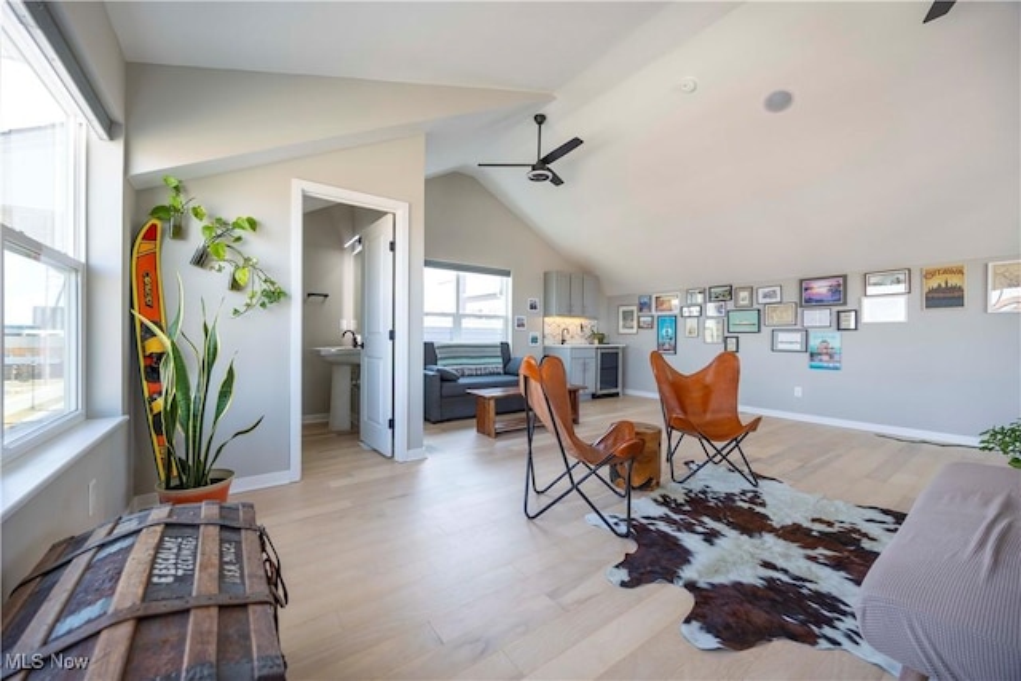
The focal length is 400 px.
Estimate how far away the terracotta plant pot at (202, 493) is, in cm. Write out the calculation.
Opposite edges: (158, 489), (231, 485)
True size ≈ 35.7 cm
Size in the image = √((231 − 158)² + (489 − 485)²) = 73 px
Distance = focal length × true size ÷ size in the image = 400 × 35.7 ÷ 73 = 195.6 cm
